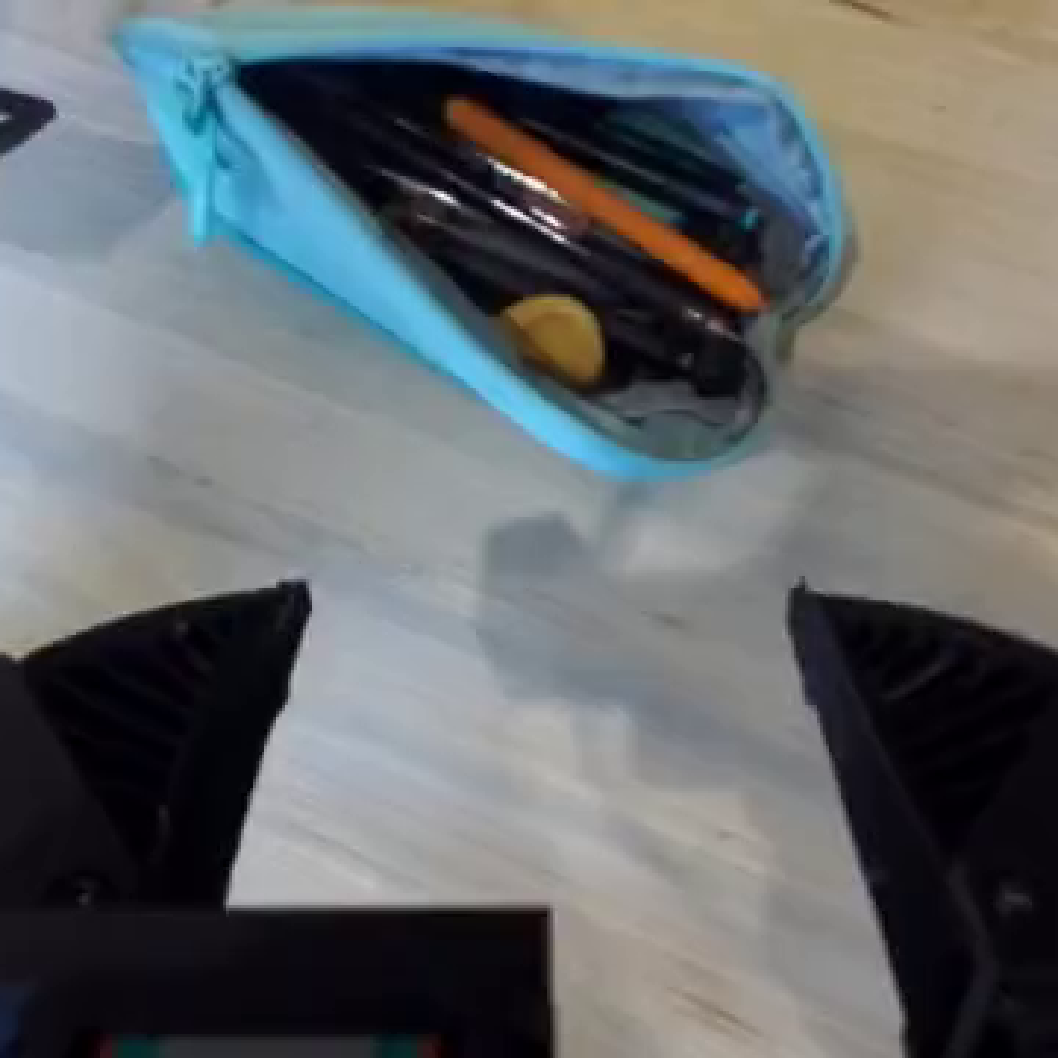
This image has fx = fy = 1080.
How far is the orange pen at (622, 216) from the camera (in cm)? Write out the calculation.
Real size ≈ 11.1 cm
Edge pixels: (448, 105), (760, 305)
Size in pixels = √((760 - 448)² + (305 - 105)²) = 371 px
Depth = focal length · real size / size in pixels = 1080 · 11.1 / 371 = 32.3 cm
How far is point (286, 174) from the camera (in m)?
0.30
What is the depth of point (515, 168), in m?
0.33
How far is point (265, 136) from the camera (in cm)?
29.0
